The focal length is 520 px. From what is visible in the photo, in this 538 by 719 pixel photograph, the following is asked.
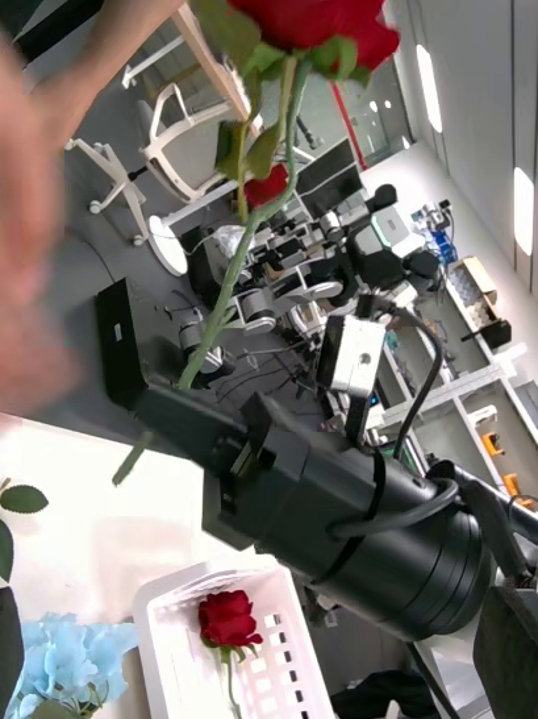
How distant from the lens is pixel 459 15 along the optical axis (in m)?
4.244

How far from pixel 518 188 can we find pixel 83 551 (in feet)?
17.114

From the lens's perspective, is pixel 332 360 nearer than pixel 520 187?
Yes

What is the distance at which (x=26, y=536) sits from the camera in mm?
510

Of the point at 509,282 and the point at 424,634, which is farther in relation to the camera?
the point at 509,282

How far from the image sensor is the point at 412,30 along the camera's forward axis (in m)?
5.308

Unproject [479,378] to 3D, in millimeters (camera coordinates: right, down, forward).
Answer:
(2128, 191, 5296)

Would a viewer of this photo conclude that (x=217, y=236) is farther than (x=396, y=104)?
No

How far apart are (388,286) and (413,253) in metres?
0.169

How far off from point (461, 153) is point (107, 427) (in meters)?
5.184

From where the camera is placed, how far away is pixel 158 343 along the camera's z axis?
2422 millimetres

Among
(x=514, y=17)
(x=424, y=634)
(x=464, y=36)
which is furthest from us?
(x=464, y=36)

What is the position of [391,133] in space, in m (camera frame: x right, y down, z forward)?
(1.367, -2.534, 5.750)

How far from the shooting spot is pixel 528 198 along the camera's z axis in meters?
4.682

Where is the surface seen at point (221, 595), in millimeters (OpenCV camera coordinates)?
(-66, 329, 720)

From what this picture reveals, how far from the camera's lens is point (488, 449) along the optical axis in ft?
17.232

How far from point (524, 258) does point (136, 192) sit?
4.030 m

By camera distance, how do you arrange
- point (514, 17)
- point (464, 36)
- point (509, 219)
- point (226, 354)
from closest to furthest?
point (226, 354) → point (514, 17) → point (464, 36) → point (509, 219)

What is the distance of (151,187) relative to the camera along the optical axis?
375.8 cm

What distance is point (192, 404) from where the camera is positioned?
0.245 metres

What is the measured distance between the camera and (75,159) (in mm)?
2947

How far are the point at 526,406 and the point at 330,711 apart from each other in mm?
5184

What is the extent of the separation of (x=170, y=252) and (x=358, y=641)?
2.929 m
